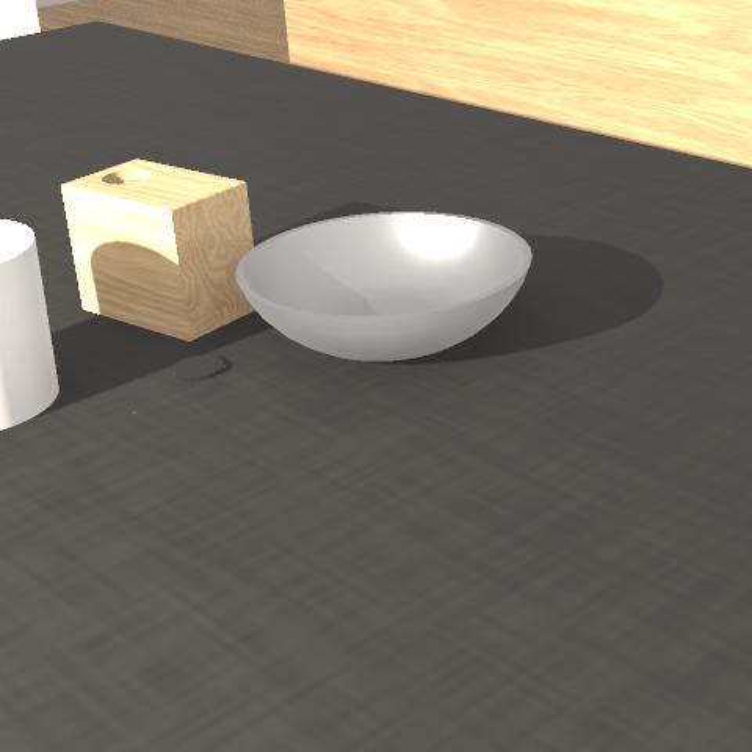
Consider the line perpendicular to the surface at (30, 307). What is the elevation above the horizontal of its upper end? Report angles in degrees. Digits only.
1
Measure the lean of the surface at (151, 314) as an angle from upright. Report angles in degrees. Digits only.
0
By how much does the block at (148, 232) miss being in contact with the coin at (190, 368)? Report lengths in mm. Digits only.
19
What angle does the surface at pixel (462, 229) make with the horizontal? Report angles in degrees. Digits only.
67
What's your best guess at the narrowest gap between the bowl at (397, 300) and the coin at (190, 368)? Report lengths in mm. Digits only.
23
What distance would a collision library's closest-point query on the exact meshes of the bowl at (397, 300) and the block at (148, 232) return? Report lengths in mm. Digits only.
8
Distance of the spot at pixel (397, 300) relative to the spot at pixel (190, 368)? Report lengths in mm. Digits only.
95
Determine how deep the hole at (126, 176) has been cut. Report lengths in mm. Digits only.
5
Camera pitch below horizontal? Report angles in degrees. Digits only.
25
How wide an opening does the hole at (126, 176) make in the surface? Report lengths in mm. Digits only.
20
